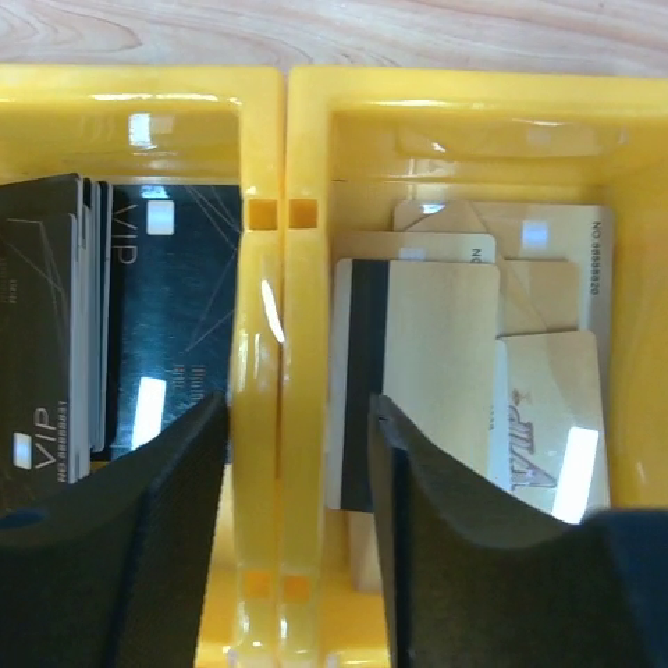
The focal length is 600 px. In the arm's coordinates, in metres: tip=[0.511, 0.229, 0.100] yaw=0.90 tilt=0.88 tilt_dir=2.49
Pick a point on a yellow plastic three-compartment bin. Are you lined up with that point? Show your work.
Yellow plastic three-compartment bin: pixel (665, 149)
Where the gripper would land if lowered straight down: (299, 409)
Gap right in the image: about 0.099 m
Gap up in the image: about 0.070 m
Image right, in the arm's axes = (cos(yaw), sin(yaw)) = (cos(0.90), sin(0.90)) = (0.622, 0.783)
Image up, in the arm's axes = (-sin(yaw), cos(yaw)) = (-0.783, 0.622)
Move = gap right * image right + gap up * image up = 0.099 * (0.622, 0.783) + 0.070 * (-0.783, 0.622) = (0.007, 0.121) m
Goal = tip + move = (0.511, 0.229) + (0.007, 0.121) = (0.518, 0.350) m
Distance to move = sqrt(0.007^2 + 0.121^2) = 0.121 m
Lined up (within 0.02 m)? 0.121 >= 0.02, so no
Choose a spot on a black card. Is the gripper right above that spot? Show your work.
Black card: pixel (178, 221)
Where the gripper would land if lowered straight down: (299, 409)
Gap right in the image: about -0.042 m
Gap up in the image: about 0.055 m
Image right, in the arm's axes = (cos(yaw), sin(yaw)) = (cos(0.90), sin(0.90)) = (0.622, 0.783)
Image up, in the arm's axes = (-sin(yaw), cos(yaw)) = (-0.783, 0.622)
Move = gap right * image right + gap up * image up = -0.042 * (0.622, 0.783) + 0.055 * (-0.783, 0.622) = (-0.069, 0.001) m
Goal = tip + move = (0.511, 0.229) + (-0.069, 0.001) = (0.442, 0.230) m
Distance to move = sqrt((-0.069)^2 + 0.001^2) = 0.069 m
Lined up (within 0.02 m)? 0.069 >= 0.02, so no
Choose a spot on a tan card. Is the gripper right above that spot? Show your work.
Tan card: pixel (551, 462)
Where the gripper would land if lowered straight down: (299, 409)
Gap right in the image: about 0.079 m
Gap up in the image: about -0.023 m
Image right, in the arm's axes = (cos(yaw), sin(yaw)) = (cos(0.90), sin(0.90)) = (0.622, 0.783)
Image up, in the arm's axes = (-sin(yaw), cos(yaw)) = (-0.783, 0.622)
Move = gap right * image right + gap up * image up = 0.079 * (0.622, 0.783) + (-0.023) * (-0.783, 0.622) = (0.067, 0.048) m
Goal = tip + move = (0.511, 0.229) + (0.067, 0.048) = (0.578, 0.277) m
Distance to move = sqrt(0.067^2 + 0.048^2) = 0.082 m
Lined up (within 0.02 m)? 0.082 >= 0.02, so no
